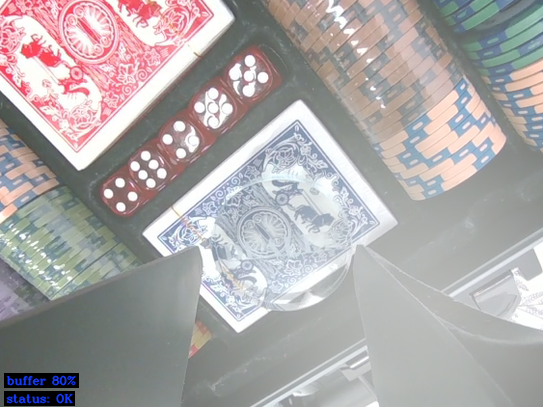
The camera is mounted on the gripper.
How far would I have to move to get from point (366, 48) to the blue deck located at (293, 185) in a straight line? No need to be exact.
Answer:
6 centimeters
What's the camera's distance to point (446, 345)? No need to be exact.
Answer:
7 centimeters
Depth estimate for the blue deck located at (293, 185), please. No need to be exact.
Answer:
15 centimeters
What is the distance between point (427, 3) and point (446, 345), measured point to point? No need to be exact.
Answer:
11 centimeters
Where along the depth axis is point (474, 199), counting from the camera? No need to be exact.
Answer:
14 centimeters
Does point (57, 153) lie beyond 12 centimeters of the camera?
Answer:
yes
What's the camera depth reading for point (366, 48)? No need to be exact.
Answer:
12 centimeters
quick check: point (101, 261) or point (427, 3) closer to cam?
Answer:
point (427, 3)
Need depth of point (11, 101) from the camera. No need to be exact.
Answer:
16 centimeters
